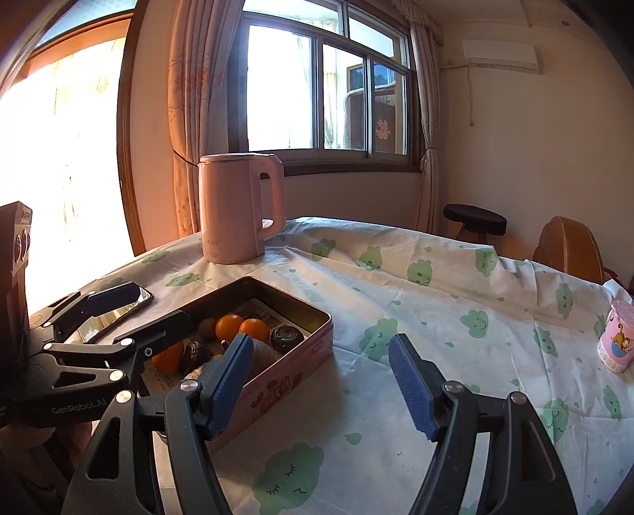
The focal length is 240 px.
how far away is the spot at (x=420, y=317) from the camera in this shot 31.0 centimetres.
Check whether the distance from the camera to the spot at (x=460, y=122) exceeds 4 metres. No.
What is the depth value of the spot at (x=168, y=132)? 77.4 centimetres.
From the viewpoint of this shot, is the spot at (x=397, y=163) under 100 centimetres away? No.
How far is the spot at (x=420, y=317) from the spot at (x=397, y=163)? 196.2 centimetres.
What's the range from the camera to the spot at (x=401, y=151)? 202.0 centimetres.
